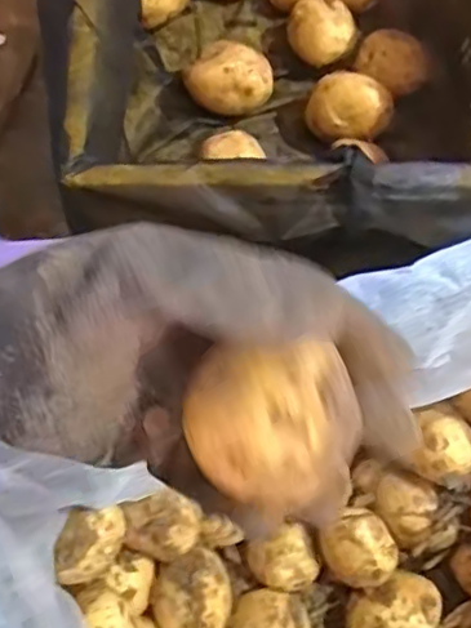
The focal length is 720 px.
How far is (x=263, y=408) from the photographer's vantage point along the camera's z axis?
21.1 centimetres

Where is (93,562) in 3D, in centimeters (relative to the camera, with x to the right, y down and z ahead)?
(-10.4, 17.7, 51.7)

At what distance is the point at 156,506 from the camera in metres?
0.556

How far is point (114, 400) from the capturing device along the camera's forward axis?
0.782 feet

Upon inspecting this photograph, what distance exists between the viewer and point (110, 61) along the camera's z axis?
1.931 feet

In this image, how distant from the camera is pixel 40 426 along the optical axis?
0.732 feet

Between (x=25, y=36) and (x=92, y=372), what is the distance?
0.702 meters

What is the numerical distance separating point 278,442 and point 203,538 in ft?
1.333

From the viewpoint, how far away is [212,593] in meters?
0.570

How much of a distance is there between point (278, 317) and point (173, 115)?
24.12 inches

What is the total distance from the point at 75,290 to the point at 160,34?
0.665 meters

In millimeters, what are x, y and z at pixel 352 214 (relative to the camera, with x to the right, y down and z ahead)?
(82, -74, 534)

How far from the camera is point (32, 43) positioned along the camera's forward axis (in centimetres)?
79.0

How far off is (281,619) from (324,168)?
343 mm

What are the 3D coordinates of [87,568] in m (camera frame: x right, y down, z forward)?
(-0.109, 0.181, 0.516)

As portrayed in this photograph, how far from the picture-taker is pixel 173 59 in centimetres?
79.1

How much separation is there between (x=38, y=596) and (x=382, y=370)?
0.826 feet

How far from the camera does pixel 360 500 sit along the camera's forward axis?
0.597 metres
